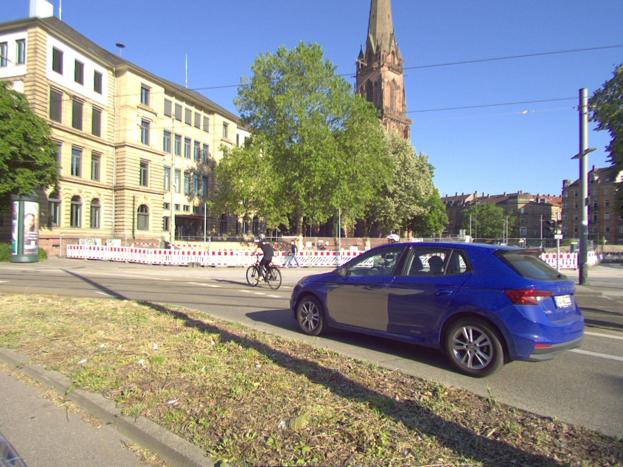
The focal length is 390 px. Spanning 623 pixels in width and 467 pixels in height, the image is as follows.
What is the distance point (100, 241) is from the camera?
33.2m

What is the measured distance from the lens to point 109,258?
27561 mm

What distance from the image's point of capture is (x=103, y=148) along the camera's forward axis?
39.2 m

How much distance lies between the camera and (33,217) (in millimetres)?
25142

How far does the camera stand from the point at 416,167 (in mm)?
48377

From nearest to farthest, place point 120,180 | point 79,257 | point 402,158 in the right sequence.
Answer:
point 79,257 → point 120,180 → point 402,158

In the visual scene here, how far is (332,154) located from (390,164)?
784 centimetres

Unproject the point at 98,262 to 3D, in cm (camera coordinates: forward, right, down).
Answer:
(2773, -1567, 209)

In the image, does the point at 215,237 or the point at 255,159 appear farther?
the point at 215,237

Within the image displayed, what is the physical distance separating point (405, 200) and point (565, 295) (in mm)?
42743

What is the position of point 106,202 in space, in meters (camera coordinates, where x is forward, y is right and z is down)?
(39.48, -21.39, -3.20)

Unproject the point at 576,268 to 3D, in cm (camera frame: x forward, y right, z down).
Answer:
(386, 253, 32)

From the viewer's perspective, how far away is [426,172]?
158ft

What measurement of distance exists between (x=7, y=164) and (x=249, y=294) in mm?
26237

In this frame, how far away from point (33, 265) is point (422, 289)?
26928 millimetres

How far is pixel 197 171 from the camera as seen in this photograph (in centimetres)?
5128

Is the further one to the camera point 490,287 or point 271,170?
point 271,170

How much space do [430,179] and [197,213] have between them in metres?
31.1

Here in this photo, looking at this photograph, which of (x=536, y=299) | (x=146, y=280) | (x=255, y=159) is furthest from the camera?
(x=255, y=159)

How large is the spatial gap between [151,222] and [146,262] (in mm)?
18660

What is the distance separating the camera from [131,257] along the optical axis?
26.5 meters

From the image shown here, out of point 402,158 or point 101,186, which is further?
point 402,158

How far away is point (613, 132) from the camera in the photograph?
129ft
